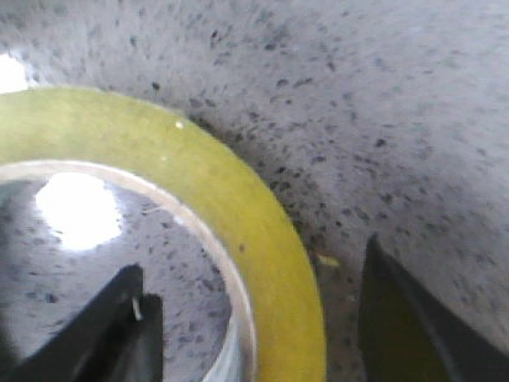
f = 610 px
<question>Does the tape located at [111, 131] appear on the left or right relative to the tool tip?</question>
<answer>From what I can see, left.</answer>
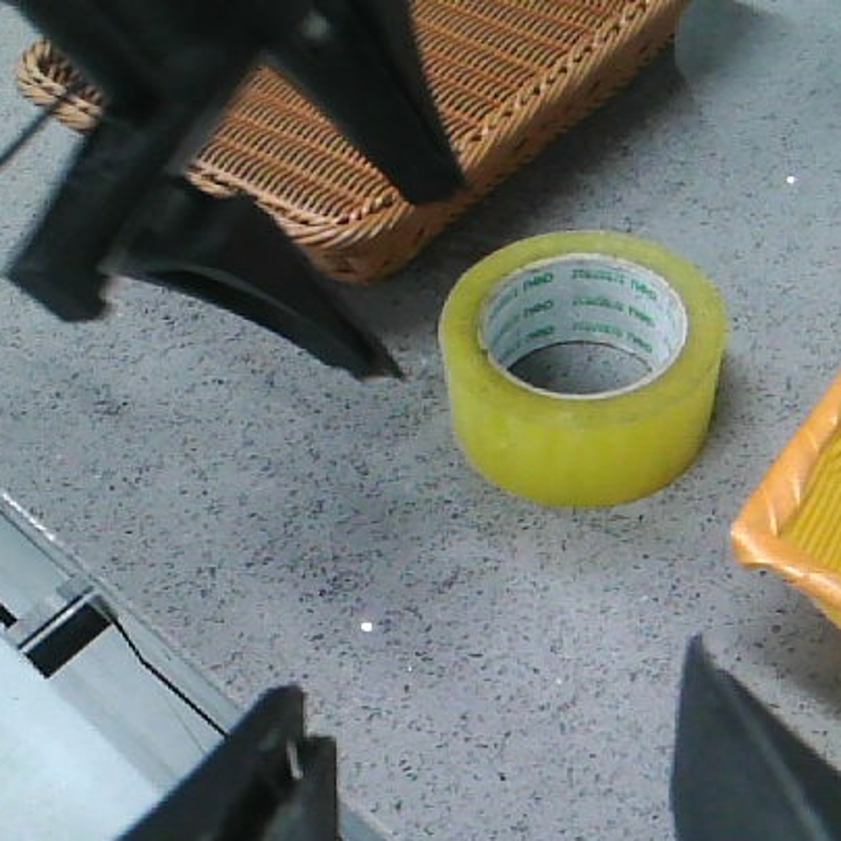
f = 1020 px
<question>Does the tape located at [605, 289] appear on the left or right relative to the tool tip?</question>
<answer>From what I can see, right.</answer>
